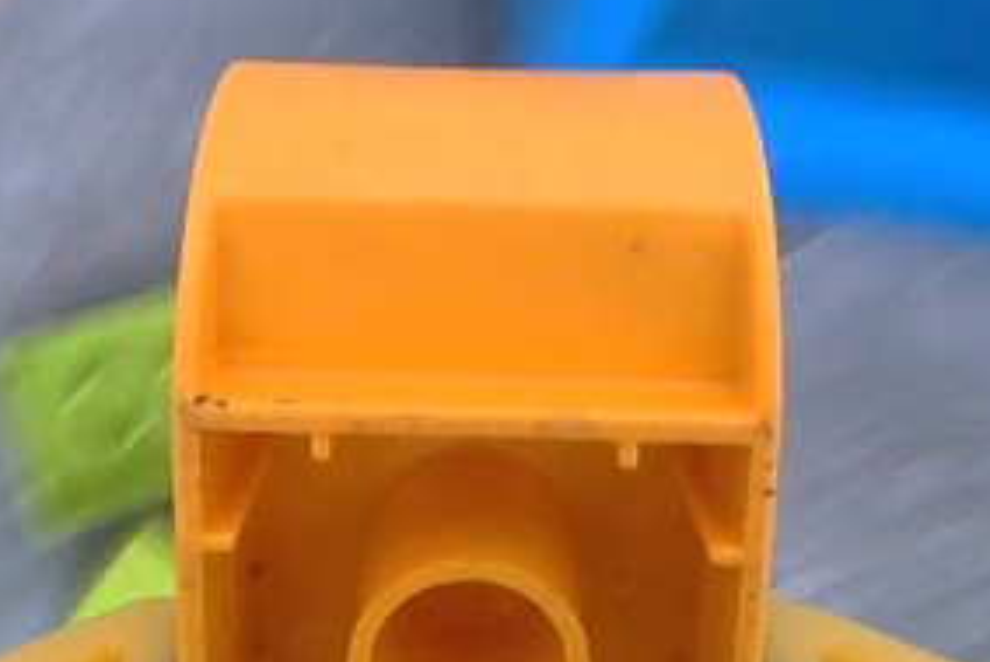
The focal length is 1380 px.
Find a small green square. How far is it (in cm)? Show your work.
Location: (75, 387)
Edge pixels: (73, 319), (128, 511)
Span in pixels = √((128 - 73)² + (511 - 319)²) = 200 px
Actual span ≈ 3.3 cm
Distance from the camera = focal length · actual span / span in pixels = 1380 · 3.3 / 200 = 22.8 cm
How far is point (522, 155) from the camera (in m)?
0.078
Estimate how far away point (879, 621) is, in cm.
27.3
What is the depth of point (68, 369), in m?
0.230
